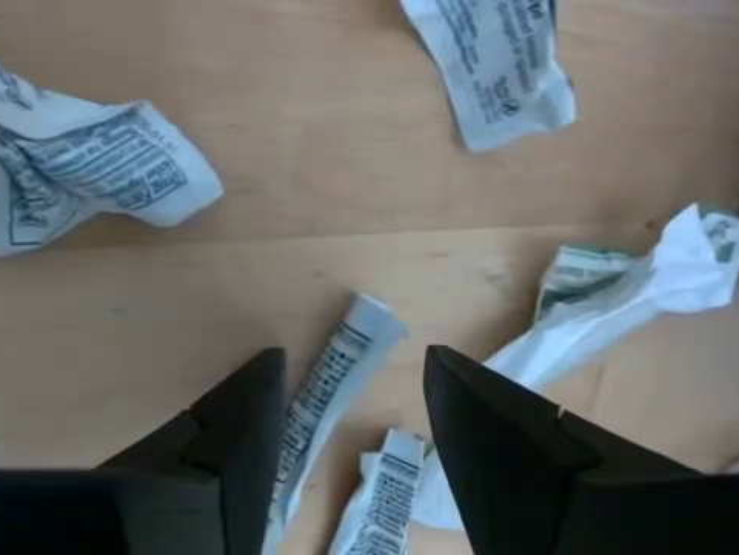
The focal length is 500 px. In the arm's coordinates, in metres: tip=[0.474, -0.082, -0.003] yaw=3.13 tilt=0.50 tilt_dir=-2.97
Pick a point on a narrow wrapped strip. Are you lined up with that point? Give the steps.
Narrow wrapped strip: at (331, 378)
Spot straight below the gripper: (351, 364)
Offset right in the image ≈ -0.007 m
Offset up in the image ≈ -0.001 m
Image right, in the arm's axes = (cos(yaw), sin(yaw)) = (cos(3.13), sin(3.13)) = (-1.000, 0.012)
Image up, in the arm's axes = (-sin(yaw), cos(yaw)) = (-0.012, -1.000)
Move = offset right × image right + offset up × image up = -0.007 × (-1.000, 0.012) + (-0.001) × (-0.012, -1.000) = (0.007, 0.001) m
Target = tip + move = (0.474, -0.082) + (0.007, 0.001) = (0.481, -0.081) m
Length of the move = √(0.007² + 0.001²) = 0.007 m
Lined up (within 0.02 m)? 0.007 < 0.02, so yes
